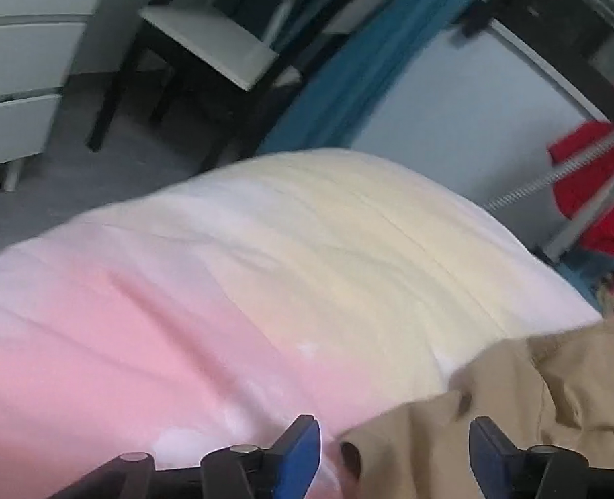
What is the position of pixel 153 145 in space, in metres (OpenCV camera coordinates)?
(-0.469, -0.317, 1.450)

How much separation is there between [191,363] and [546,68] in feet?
4.754

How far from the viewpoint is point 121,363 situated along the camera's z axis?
189 mm

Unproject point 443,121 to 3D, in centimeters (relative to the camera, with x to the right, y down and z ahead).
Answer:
(40.9, -40.1, 147.9)

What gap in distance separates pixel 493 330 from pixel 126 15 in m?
1.465

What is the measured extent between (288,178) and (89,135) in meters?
1.147

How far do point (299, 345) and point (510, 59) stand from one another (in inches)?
55.26

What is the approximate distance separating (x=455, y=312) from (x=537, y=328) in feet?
0.335

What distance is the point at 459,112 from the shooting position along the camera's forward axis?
1.450 metres

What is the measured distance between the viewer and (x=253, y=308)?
0.791 feet

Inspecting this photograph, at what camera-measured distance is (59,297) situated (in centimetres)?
20.1

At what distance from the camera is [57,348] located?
0.179 meters

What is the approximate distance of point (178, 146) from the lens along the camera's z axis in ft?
4.969

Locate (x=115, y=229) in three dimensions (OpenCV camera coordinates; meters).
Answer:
(-0.102, -0.012, 0.253)

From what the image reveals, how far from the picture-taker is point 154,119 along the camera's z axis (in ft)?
5.061

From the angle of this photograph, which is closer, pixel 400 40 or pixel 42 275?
pixel 42 275

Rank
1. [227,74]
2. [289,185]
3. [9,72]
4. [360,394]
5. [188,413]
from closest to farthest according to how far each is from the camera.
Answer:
1. [188,413]
2. [360,394]
3. [289,185]
4. [9,72]
5. [227,74]

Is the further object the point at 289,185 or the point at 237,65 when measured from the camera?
the point at 237,65

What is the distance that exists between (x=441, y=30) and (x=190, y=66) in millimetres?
722

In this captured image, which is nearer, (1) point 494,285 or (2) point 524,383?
(2) point 524,383

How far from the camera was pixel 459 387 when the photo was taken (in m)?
0.259

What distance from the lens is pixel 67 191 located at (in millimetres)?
1113

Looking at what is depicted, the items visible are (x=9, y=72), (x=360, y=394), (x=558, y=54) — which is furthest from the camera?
(x=558, y=54)
